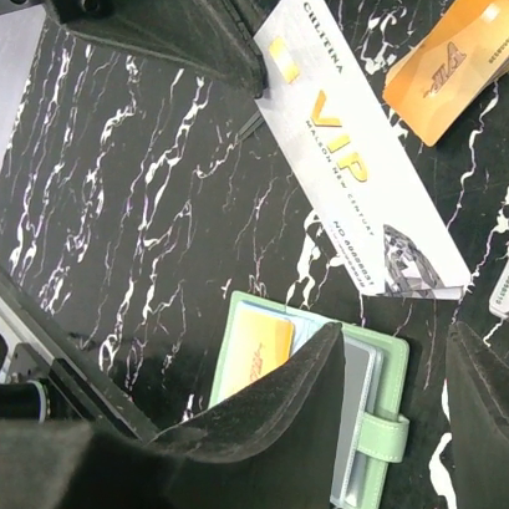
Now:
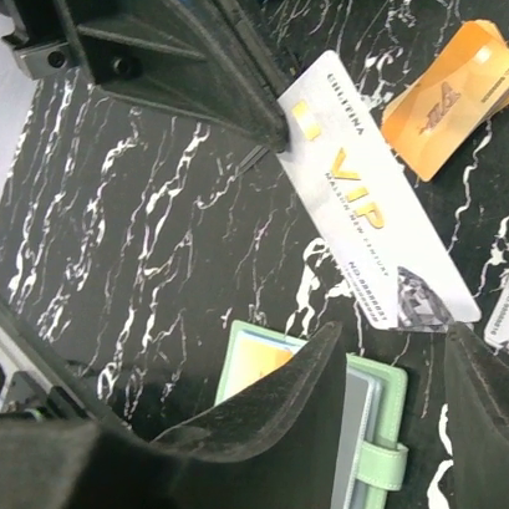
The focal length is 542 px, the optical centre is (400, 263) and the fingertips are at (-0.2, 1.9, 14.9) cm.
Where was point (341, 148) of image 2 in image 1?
[321, 91]
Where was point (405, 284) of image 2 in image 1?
[391, 244]
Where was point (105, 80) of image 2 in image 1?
[71, 18]
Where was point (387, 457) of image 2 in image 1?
[388, 429]
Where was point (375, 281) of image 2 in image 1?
[360, 242]
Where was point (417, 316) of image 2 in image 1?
[404, 281]
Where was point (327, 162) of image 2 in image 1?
[307, 108]
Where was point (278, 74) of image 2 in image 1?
[254, 8]
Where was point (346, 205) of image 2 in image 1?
[328, 157]
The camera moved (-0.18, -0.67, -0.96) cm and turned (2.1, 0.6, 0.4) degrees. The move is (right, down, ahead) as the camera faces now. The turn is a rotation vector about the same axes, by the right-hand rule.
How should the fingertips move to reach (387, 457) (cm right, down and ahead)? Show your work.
Match in image 1: (388, 429)
Lens distortion: small
With the camera's turn undone = (388, 429) rotated by (-2.1, -0.6, -0.4) degrees = (383, 451)
Parallax in y = 451 − 457 = -6 px, too small to triangulate
Estimated depth ≈ 29.7 cm
Right of the camera = (x − centre x) × depth / focal length = (387 − 400) × 29.7 / 542 = -0.7 cm
Down from the camera = (y − centre y) × depth / focal length = (457 − 263) × 29.7 / 542 = 10.6 cm
From the fingertips = (right, down, depth) − fingertips = (-0.7, 10.6, 29.7) − (-0.2, 1.9, 14.9) = (-0.5, 8.7, 14.8) cm
Between the fingers? no
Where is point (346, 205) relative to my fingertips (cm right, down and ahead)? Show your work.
Match in image 1: (328, 157)
Lens distortion: small
With the camera's turn undone = (328, 157) rotated by (-2.1, -0.6, -0.4) degrees = (322, 178)
Parallax in y = 178 − 205 = -27 px
Pixels from centre = 178 − 263 = -85 px
Depth = (focal length × move down − pixels from centre × move ahead) / parallax = (542 × (-0.67) − (-85) × (-0.96)) / (-27) = (-363.14 − 81.6) / (-27) = -444.74 / (-27) = 16.5 cm
Right of the camera = (x − centre x) × depth / focal length = (346 − 400) × 16.5 / 542 = -1.6 cm
Down from the camera = (y − centre y) × depth / focal length = (205 − 263) × 16.5 / 542 = -1.8 cm
From the fingertips = (right, down, depth) − fingertips = (-1.6, -1.8, 16.5) − (-0.2, 1.9, 14.9) = (-1.4, -3.7, 1.6) cm
Between the fingers? no
